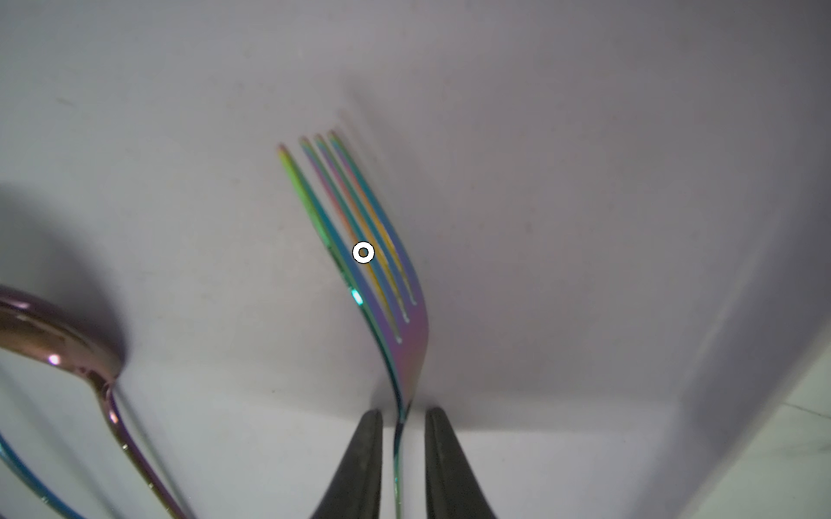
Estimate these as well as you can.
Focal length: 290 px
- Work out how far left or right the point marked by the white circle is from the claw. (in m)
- Left: 0.010 meters.
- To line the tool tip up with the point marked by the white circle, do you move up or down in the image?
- Up.
